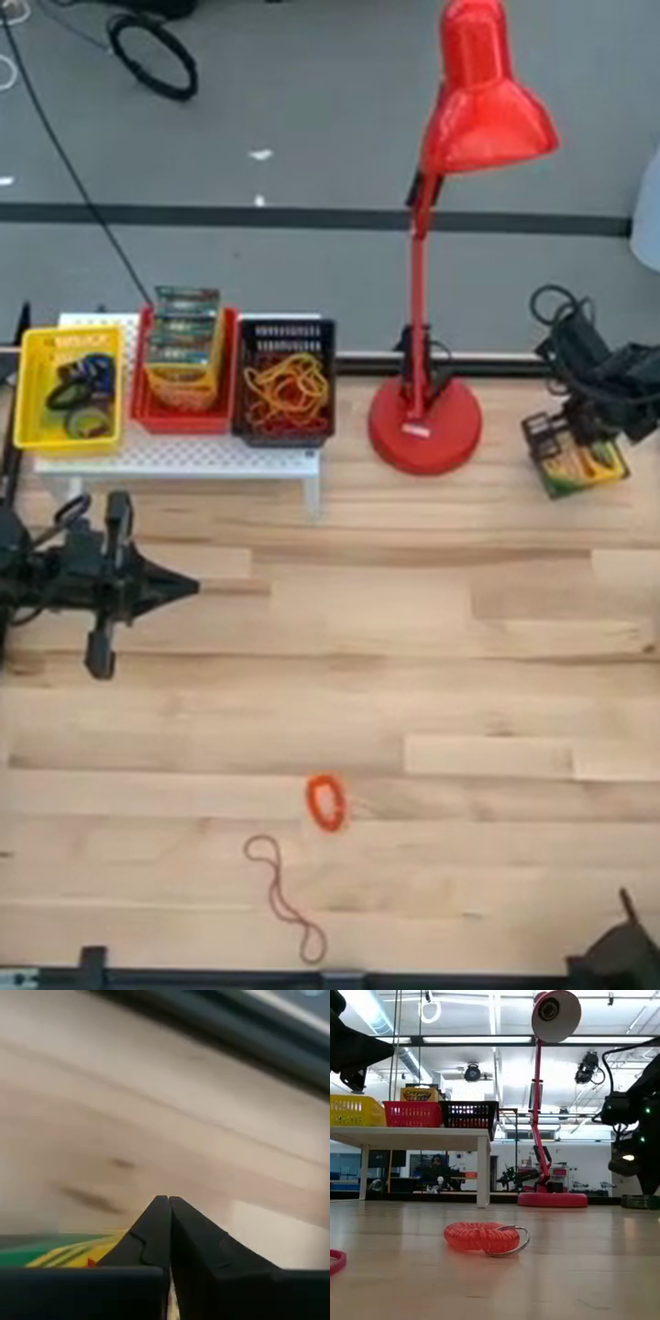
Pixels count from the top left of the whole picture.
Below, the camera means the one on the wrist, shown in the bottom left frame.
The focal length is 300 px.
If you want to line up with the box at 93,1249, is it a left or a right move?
left
